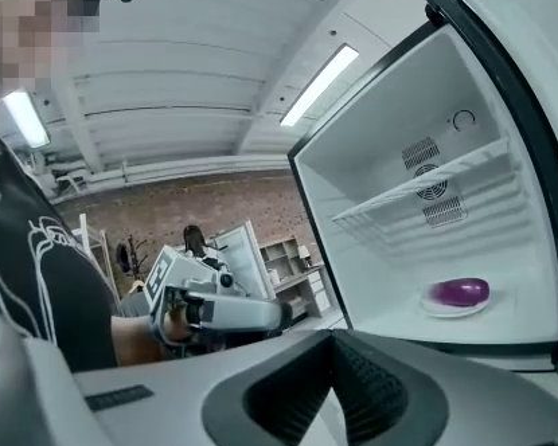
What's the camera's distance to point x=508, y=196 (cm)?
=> Depth: 18.2 cm.
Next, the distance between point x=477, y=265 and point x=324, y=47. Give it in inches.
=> Somewhere around 75.8 in.
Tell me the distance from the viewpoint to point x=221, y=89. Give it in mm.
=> 1671 mm from the camera.
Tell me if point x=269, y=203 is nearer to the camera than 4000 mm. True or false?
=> True.
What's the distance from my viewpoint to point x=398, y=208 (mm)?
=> Maybe 367 mm.
